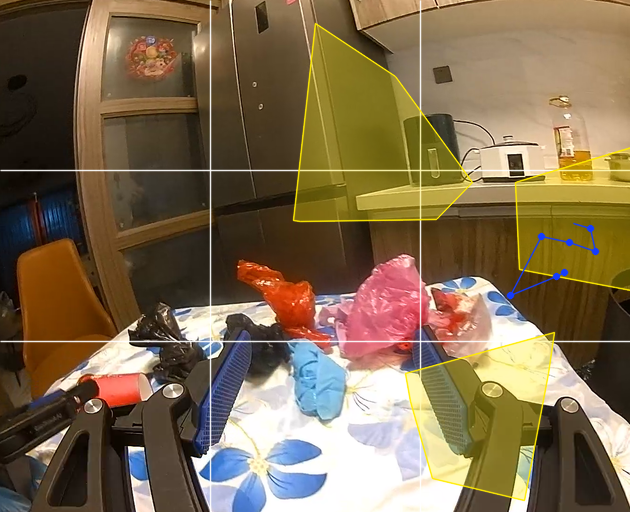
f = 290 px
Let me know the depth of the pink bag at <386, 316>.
Around 29.8 cm

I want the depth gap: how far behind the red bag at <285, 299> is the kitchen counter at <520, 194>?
Around 28.7 cm

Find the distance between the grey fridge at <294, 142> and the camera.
Around 92.0 cm

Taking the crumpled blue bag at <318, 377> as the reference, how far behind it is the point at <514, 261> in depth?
Around 45.5 cm

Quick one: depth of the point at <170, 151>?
Around 122.4 cm

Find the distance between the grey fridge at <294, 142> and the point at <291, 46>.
Around 35.7 cm

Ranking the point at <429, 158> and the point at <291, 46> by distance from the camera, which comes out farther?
The point at <429, 158>

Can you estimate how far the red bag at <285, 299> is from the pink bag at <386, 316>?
Around 13.1 cm

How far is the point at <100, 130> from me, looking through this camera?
Around 89.9 cm

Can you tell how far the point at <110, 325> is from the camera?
Around 96.8 cm

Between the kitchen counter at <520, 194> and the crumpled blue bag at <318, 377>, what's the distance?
Around 74.8 cm

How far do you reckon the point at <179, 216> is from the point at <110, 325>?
Around 59.0 cm

